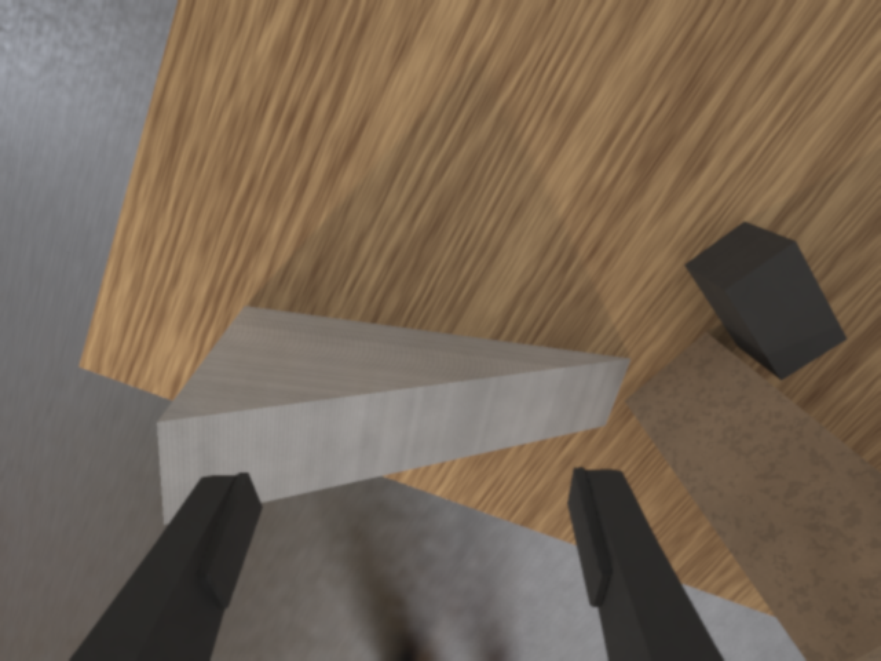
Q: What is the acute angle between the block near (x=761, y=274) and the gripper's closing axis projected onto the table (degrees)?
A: 52
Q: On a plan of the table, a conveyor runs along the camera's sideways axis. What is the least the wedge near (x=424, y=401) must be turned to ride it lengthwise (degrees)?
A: 10
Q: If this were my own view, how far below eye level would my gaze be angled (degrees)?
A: 64
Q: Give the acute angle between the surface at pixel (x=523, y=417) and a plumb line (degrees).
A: 65
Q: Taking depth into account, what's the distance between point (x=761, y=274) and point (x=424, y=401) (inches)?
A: 5.9
